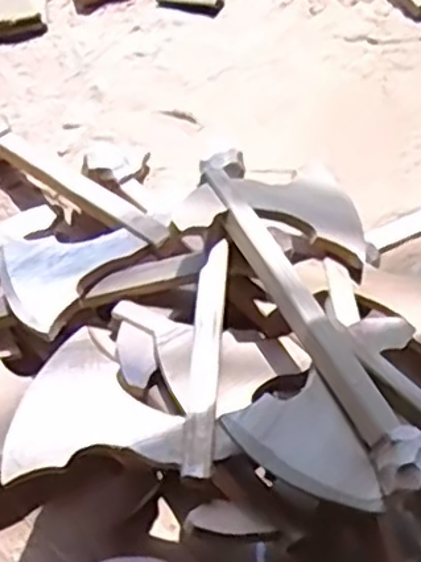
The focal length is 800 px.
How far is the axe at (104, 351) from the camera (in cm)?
73.8
